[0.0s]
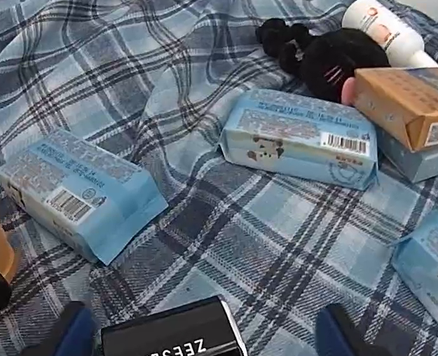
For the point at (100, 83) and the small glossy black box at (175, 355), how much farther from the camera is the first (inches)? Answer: Roughly 5.1 inches farther from the camera.
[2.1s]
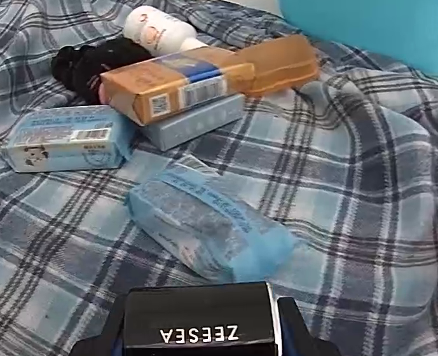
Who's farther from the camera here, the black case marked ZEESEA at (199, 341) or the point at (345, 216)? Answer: The point at (345, 216), by depth.
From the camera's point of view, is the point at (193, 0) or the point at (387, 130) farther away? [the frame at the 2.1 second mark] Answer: It would be the point at (193, 0).
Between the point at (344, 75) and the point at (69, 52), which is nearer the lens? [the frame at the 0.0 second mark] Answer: Looks like the point at (344, 75).
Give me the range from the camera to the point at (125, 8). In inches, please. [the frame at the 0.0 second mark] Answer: Looks like 11.8 inches.
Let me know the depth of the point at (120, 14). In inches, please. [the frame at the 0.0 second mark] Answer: I'd say 11.3 inches.
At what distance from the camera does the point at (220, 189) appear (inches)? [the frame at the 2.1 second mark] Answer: About 6.9 inches from the camera.
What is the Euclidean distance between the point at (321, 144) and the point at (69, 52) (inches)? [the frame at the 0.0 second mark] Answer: Best guess: 7.3 inches.
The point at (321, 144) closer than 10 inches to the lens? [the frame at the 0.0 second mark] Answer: yes
